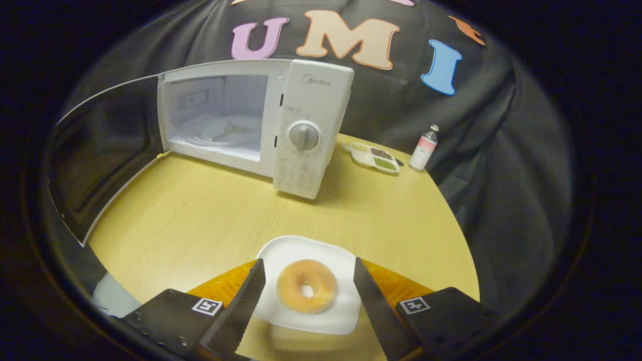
Operator: Guess how far the spot at (413, 150) is from the lens.
[A] 2.026 m
[B] 1.160 m
[C] 0.665 m
[D] 3.536 m
Robot: C
Operator: So how far away from us is the spot at (188, 223) in this picture?
[A] 0.196 m
[B] 0.123 m
Robot: A
Operator: Please tell me the depth of the spot at (200, 293) as seen from the camera.
[A] 0.041 m
[B] 0.015 m
[C] 0.025 m
[D] 0.067 m
Robot: D
Operator: Estimate how far from the lens the spot at (177, 263) is.
[A] 0.065 m
[B] 0.140 m
Robot: B
Operator: Quick one: depth of the spot at (435, 175)?
[A] 1.011 m
[B] 0.483 m
[C] 0.698 m
[D] 1.463 m
Robot: C
